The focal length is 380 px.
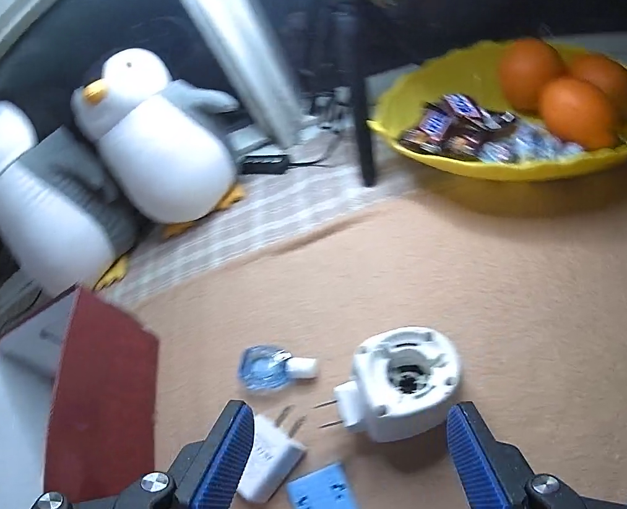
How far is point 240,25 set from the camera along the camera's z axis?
1.088 feet

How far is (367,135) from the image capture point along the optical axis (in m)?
0.328

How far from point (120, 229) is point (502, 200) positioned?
0.408 metres

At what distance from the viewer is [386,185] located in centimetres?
33.9

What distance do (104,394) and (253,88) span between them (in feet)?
1.057

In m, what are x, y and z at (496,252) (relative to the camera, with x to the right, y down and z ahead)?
(0.132, -0.004, 0.254)

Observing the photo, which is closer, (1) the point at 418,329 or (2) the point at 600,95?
(1) the point at 418,329

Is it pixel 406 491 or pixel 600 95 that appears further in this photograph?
pixel 600 95

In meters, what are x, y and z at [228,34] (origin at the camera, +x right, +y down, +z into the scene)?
(-0.088, -0.222, 0.332)

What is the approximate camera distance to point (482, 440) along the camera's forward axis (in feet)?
0.268

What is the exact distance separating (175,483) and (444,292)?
0.723 ft

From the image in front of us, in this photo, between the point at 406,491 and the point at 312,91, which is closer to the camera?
the point at 406,491

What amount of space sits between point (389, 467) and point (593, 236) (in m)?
0.221

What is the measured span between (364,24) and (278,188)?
0.190m

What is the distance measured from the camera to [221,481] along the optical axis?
0.263 ft

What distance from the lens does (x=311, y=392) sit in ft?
0.805

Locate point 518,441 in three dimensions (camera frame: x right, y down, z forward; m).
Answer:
(0.116, 0.104, 0.175)

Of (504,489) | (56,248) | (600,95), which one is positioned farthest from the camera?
(56,248)

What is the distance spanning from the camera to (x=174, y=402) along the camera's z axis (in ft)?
0.933

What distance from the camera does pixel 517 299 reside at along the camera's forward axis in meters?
0.228

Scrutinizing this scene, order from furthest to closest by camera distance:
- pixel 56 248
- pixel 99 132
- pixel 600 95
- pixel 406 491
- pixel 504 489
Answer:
pixel 56 248
pixel 99 132
pixel 600 95
pixel 406 491
pixel 504 489

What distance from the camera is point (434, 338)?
0.630 feet

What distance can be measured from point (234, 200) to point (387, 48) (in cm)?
25.8
